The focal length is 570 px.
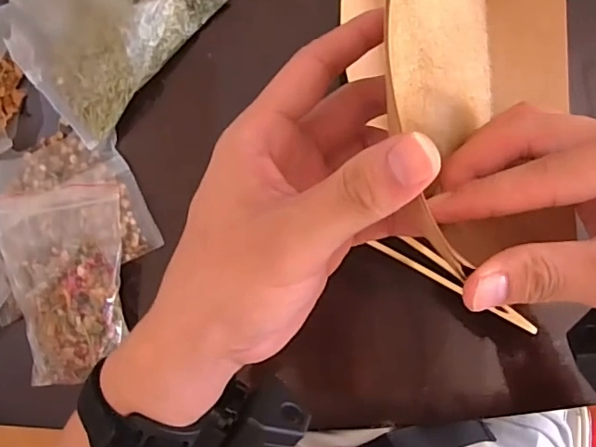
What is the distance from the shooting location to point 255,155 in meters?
0.202

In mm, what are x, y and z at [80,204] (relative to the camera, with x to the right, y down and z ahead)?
(-155, -15, 386)

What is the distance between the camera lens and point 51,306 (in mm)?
365

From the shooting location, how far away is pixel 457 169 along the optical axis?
21.0cm

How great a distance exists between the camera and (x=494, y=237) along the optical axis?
9.24 inches

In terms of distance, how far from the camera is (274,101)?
0.209m

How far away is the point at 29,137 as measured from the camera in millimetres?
420

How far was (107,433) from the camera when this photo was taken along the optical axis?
22.2 centimetres

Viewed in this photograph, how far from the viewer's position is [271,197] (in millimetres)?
198

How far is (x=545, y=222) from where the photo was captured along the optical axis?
0.797 ft
